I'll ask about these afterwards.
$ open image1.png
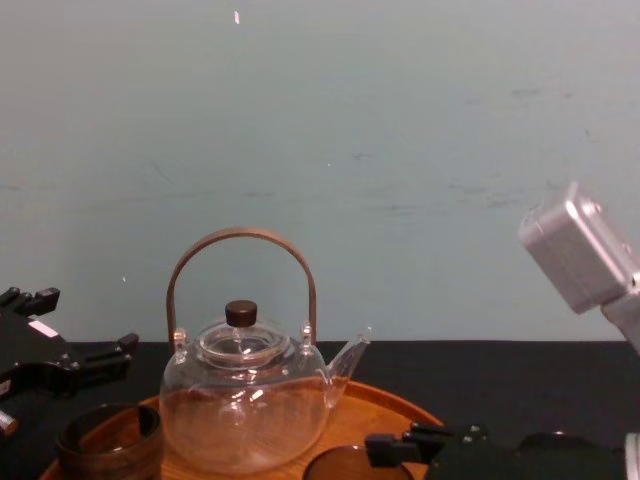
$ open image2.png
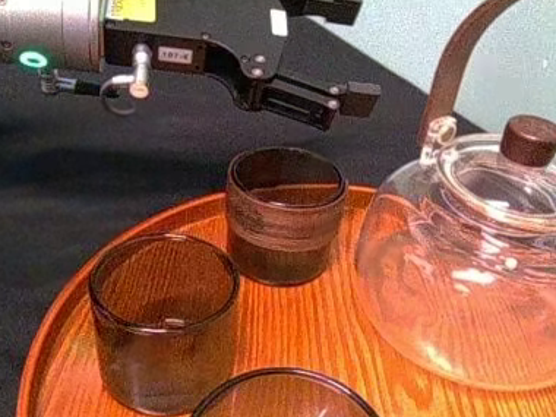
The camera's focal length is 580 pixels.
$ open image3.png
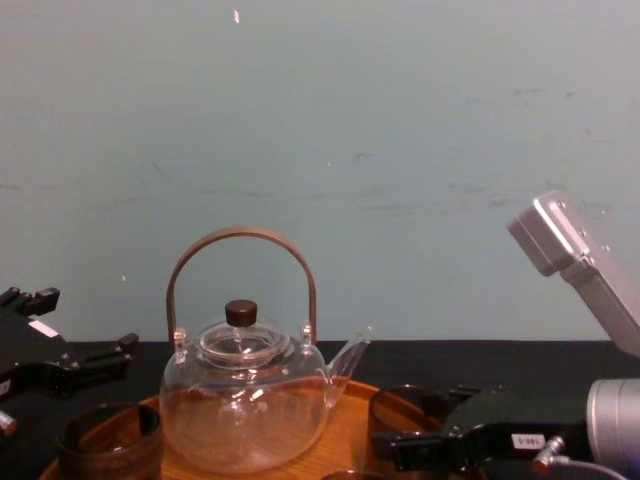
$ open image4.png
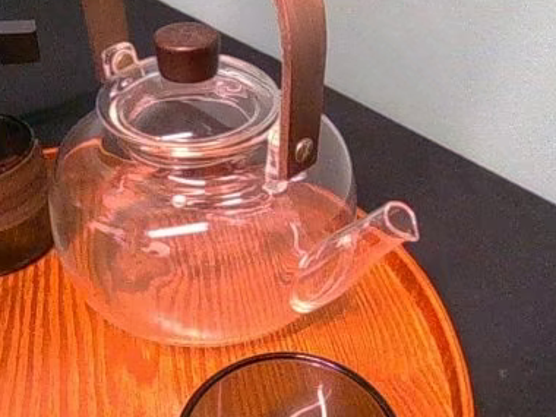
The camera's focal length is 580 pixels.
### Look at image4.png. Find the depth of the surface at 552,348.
about 27 cm

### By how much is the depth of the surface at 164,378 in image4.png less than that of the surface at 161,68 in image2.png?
9 cm

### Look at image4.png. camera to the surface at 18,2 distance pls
about 65 cm

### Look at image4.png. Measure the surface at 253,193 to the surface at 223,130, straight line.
about 3 cm

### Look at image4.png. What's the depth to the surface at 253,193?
about 23 cm

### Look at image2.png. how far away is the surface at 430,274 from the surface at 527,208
about 5 cm

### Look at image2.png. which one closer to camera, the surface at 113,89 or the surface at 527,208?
the surface at 527,208

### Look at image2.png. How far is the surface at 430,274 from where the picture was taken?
about 28 cm

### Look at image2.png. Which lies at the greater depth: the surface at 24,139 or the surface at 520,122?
the surface at 24,139

